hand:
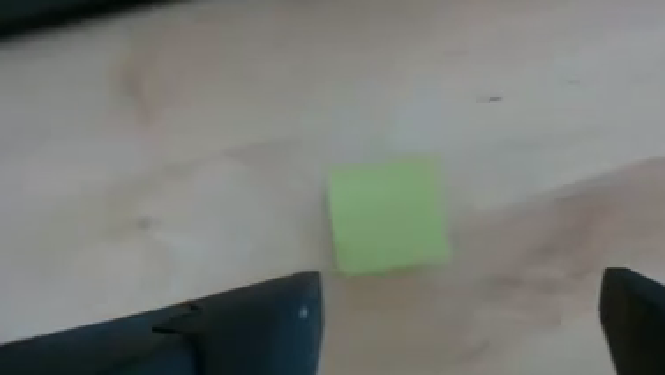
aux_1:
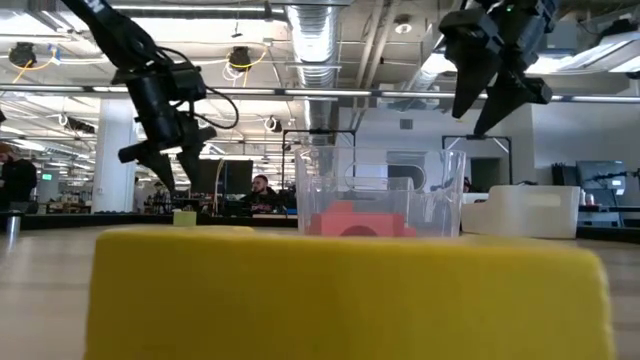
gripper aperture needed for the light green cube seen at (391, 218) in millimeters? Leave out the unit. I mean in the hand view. 32
